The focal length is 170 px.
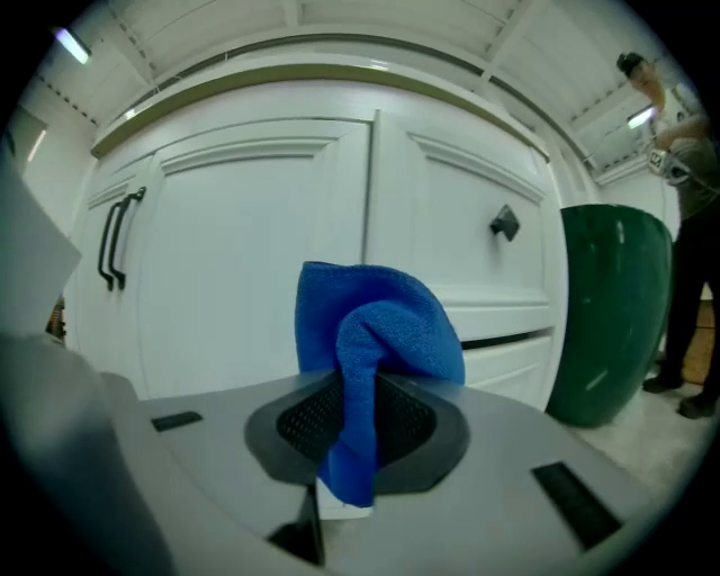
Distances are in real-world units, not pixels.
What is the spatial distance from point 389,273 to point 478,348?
134 millimetres

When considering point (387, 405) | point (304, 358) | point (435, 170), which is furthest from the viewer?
point (435, 170)

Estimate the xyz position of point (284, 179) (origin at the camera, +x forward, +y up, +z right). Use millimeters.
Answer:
(127, 92, -66)

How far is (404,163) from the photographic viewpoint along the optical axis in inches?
4.96

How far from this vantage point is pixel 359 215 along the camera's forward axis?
0.128m

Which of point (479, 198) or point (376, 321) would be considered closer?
point (376, 321)

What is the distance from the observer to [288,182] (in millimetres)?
127

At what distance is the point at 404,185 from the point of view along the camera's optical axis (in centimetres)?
12.7

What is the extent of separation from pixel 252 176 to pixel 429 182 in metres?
0.160

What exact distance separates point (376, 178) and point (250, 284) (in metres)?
0.132

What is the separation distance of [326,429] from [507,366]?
0.672 feet

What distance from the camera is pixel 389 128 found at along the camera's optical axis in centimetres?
12.3

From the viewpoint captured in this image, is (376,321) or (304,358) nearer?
(376,321)

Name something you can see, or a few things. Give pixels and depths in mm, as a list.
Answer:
- cloth (377, 327): 90 mm

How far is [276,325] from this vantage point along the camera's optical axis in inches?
4.80

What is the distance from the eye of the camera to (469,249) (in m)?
0.142

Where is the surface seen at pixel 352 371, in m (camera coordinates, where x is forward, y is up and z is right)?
(0.090, -0.049, -0.004)

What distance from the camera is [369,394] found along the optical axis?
90 millimetres
